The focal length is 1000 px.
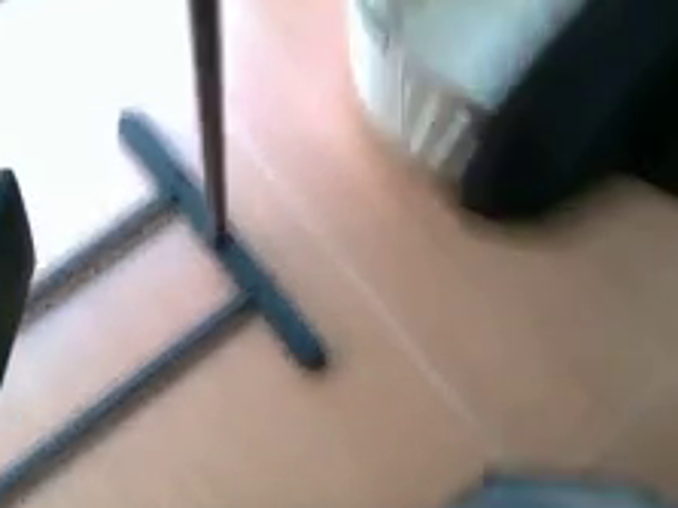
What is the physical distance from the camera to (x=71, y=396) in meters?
1.192

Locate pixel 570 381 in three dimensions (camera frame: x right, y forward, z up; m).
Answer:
(0.296, 1.278, -0.163)

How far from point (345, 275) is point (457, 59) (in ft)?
1.100

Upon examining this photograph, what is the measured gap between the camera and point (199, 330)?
122.6 centimetres

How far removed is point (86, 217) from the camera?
1.247 m

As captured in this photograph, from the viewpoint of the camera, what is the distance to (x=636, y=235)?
1.348m

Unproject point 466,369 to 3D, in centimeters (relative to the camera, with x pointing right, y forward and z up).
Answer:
(16.1, 126.7, -14.6)

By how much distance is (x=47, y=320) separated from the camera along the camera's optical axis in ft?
3.961

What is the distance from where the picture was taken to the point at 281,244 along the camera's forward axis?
1.272 meters

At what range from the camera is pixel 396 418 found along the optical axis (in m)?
1.237

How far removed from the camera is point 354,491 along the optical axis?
47.46 inches

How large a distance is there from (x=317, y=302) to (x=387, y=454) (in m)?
0.208

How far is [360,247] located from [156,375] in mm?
305

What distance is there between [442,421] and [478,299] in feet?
0.546

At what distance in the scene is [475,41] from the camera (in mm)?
1353

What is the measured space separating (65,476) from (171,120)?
0.467m

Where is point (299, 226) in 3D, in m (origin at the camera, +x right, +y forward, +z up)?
(-0.052, 1.282, 0.036)
